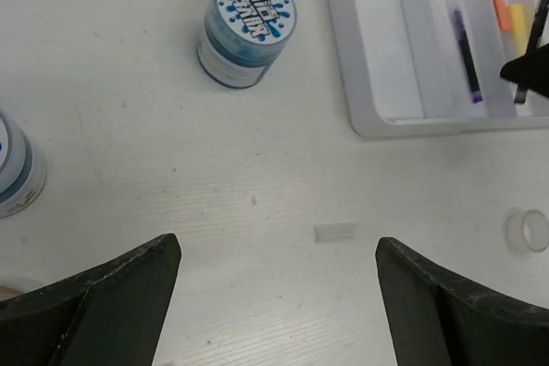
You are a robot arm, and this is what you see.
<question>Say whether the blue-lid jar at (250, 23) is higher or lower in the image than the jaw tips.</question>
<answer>higher</answer>
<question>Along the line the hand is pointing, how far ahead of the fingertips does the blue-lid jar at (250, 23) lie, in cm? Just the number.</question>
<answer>17.8</answer>
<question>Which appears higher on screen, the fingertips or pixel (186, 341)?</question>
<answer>the fingertips</answer>
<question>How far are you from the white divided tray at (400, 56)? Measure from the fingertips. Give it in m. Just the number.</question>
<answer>0.325</answer>
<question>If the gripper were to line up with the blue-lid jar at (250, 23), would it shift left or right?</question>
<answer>left</answer>
